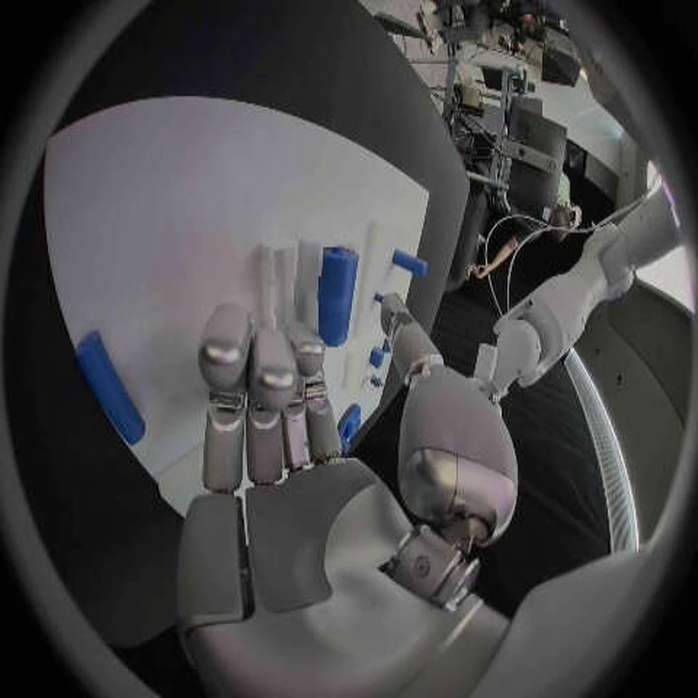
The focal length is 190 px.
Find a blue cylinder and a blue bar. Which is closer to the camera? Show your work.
Blue cylinder: pixel (335, 287), depth ≈ 12.9 cm
Blue bar: pixel (413, 265), depth ≈ 20.2 cm
Depths: 12.9 < 20.2
Closer: blue cylinder
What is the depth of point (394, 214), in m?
0.196
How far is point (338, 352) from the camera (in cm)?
21.7
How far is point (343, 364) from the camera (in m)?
0.239
